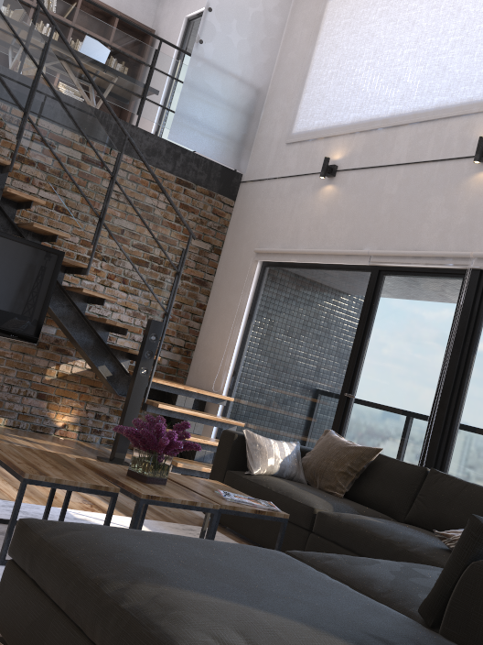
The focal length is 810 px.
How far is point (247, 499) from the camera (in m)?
3.829
